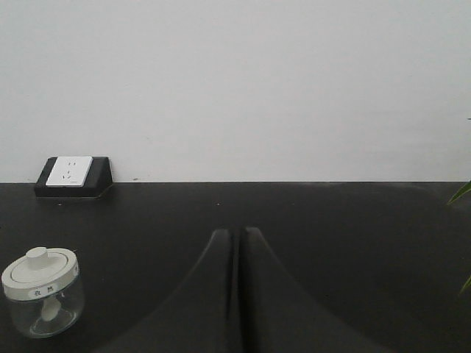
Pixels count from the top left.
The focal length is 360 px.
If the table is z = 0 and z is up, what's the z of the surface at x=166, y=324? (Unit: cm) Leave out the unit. 27.7
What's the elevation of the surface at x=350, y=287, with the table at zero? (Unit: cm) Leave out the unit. 0.0
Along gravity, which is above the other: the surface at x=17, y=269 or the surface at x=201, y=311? surface at x=201, y=311
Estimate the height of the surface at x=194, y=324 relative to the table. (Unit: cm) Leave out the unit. 27.7
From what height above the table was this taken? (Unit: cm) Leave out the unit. 32.9
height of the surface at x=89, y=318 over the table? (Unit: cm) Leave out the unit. 0.0
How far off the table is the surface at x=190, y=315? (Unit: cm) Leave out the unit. 27.6
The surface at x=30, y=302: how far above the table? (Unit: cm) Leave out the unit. 6.0
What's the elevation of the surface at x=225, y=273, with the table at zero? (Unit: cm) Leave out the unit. 27.3
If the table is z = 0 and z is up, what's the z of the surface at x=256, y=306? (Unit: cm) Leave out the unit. 27.4
